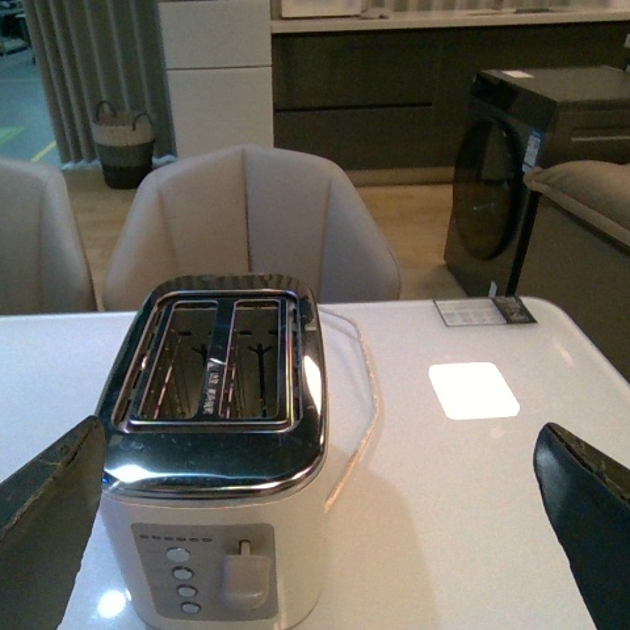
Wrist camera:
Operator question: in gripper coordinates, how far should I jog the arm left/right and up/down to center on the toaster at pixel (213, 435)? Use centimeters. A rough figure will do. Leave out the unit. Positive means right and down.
(-5, 14)
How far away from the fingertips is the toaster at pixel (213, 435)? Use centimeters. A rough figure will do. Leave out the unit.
22
